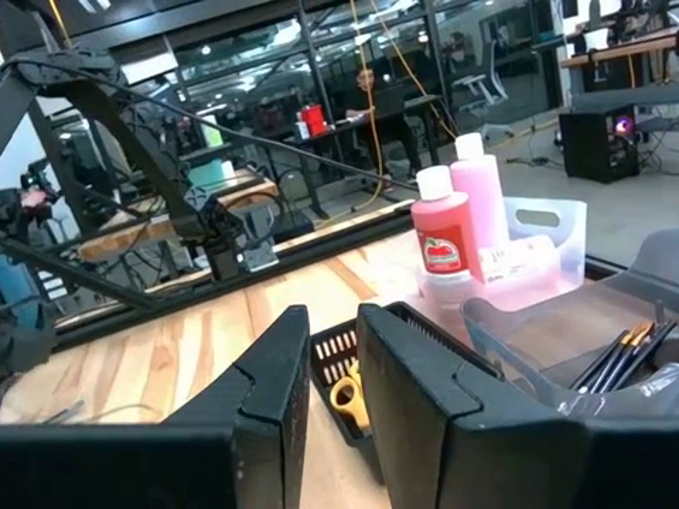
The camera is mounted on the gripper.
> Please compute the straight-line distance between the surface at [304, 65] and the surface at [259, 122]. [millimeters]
620 mm
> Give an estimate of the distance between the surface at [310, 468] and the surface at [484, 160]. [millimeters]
356 mm
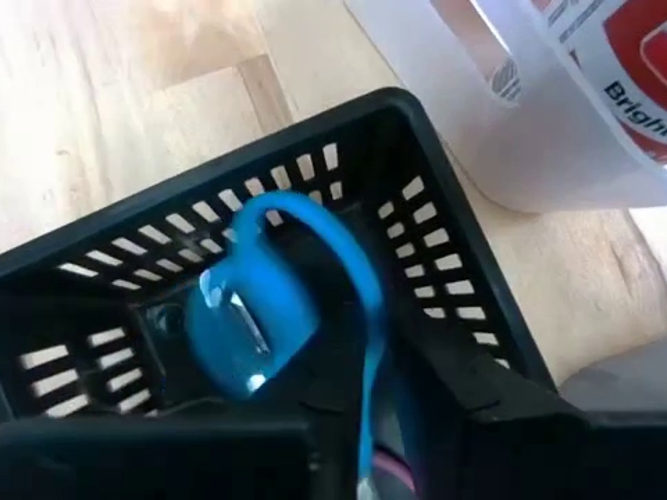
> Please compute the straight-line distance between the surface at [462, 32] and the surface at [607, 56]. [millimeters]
95 mm
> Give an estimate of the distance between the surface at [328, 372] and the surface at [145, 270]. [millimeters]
81 mm
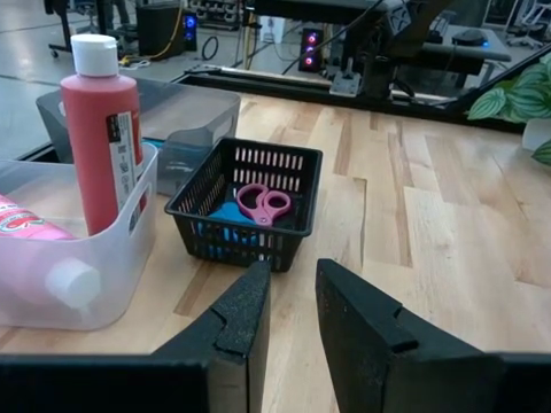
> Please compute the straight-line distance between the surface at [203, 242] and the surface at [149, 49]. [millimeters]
4706 mm
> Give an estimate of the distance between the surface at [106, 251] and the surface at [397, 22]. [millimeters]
574 mm
